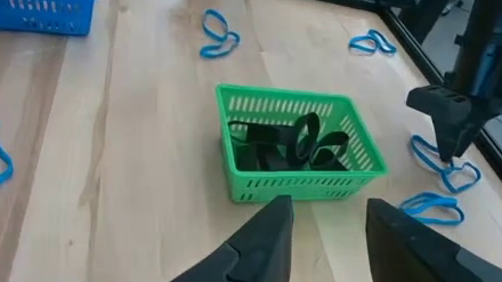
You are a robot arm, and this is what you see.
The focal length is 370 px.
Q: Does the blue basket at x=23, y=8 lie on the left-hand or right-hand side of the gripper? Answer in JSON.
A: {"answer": "left"}
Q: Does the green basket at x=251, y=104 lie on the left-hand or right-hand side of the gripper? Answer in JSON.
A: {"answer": "left"}
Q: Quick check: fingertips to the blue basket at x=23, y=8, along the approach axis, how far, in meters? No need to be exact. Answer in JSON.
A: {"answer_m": 0.31}
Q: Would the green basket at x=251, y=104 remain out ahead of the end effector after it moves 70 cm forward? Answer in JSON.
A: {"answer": false}
